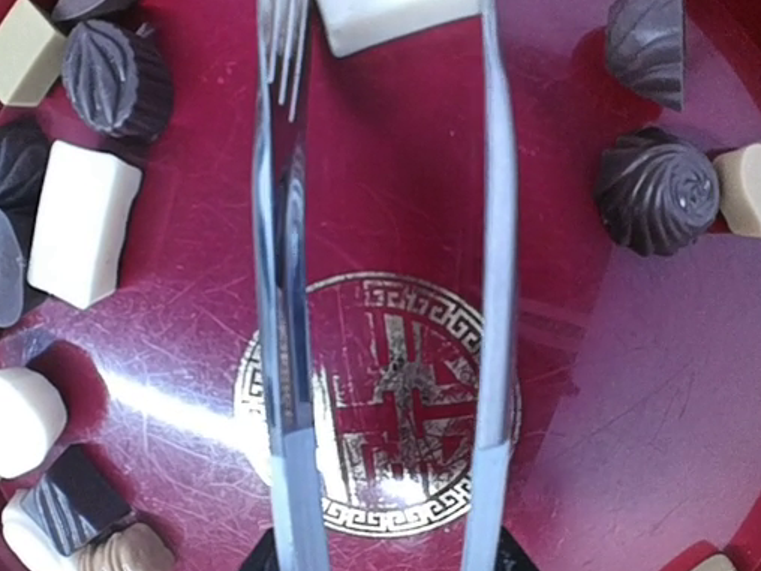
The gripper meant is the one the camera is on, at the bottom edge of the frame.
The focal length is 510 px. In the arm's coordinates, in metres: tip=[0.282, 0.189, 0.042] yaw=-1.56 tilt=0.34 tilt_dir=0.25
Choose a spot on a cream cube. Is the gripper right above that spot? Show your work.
Cream cube: at (20, 63)
Going straight down, the gripper lands at: (396, 486)
Error right in the picture ≈ -0.091 m
Error up in the picture ≈ 0.109 m
Picture right, in the arm's axes = (cos(yaw), sin(yaw)) = (cos(-1.56), sin(-1.56)) = (0.011, -1.000)
Picture up, in the arm's axes = (-sin(yaw), cos(yaw)) = (1.000, 0.011)
Move = error right · picture right + error up · picture up = -0.091 · (0.011, -1.000) + 0.109 · (1.000, 0.011) = (0.108, 0.092) m
Goal = tip + move = (0.282, 0.189) + (0.108, 0.092) = (0.390, 0.281) m
Length of the move = √(0.108² + 0.092²) = 0.142 m
Lined up (within 0.02 m)? 0.142 ≥ 0.02, so no
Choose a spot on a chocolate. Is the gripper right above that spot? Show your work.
Chocolate: at (656, 191)
Going straight down, the gripper lands at: (396, 486)
Error right in the picture ≈ 0.056 m
Error up in the picture ≈ 0.070 m
Picture right, in the arm's axes = (cos(yaw), sin(yaw)) = (cos(-1.56), sin(-1.56)) = (0.011, -1.000)
Picture up, in the arm's axes = (-sin(yaw), cos(yaw)) = (1.000, 0.011)
Move = error right · picture right + error up · picture up = 0.056 · (0.011, -1.000) + 0.070 · (1.000, 0.011) = (0.071, -0.055) m
Goal = tip + move = (0.282, 0.189) + (0.071, -0.055) = (0.353, 0.134) m
Length of the move = √(0.071² + (-0.055)²) = 0.090 m
Lined up (within 0.02 m)? 0.090 ≥ 0.02, so no
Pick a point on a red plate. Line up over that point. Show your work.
Red plate: at (686, 430)
Going straight down, the gripper lands at: (396, 486)
Error right in the picture ≈ 0.077 m
Error up in the picture ≈ 0.010 m
Picture right, in the arm's axes = (cos(yaw), sin(yaw)) = (cos(-1.56), sin(-1.56)) = (0.011, -1.000)
Picture up, in the arm's axes = (-sin(yaw), cos(yaw)) = (1.000, 0.011)
Move = error right · picture right + error up · picture up = 0.077 · (0.011, -1.000) + 0.010 · (1.000, 0.011) = (0.011, -0.077) m
Goal = tip + move = (0.282, 0.189) + (0.011, -0.077) = (0.293, 0.112) m
Length of the move = √(0.011² + (-0.077)²) = 0.078 m
Lined up to begin with (within 0.02 m)? 0.078 ≥ 0.02, so no
